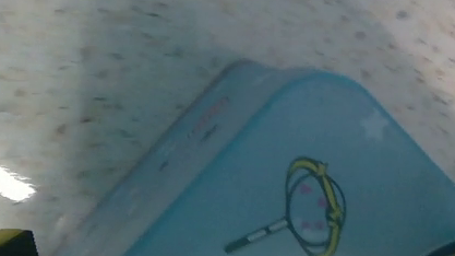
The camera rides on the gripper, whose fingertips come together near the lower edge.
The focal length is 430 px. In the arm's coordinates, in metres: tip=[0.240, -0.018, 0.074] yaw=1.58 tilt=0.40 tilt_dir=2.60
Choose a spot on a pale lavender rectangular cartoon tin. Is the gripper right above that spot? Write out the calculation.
Pale lavender rectangular cartoon tin: at (298, 229)
Where the gripper would land: (242, 253)
Offset right in the image: about 0.010 m
Offset up in the image: about 0.009 m
Image right, in the arm's axes = (cos(yaw), sin(yaw)) = (cos(1.58), sin(1.58)) = (-0.009, 1.000)
Image up, in the arm's axes = (-sin(yaw), cos(yaw)) = (-1.000, -0.009)
Move = offset right * image right + offset up * image up = 0.010 * (-0.009, 1.000) + 0.009 * (-1.000, -0.009) = (-0.009, 0.010) m
New position = tip + move = (0.240, -0.018) + (-0.009, 0.010) = (0.231, -0.008) m
Distance to move = sqrt((-0.009)^2 + 0.010^2) = 0.013 m
Lined up (within 0.02 m)? 0.013 < 0.02, so yes
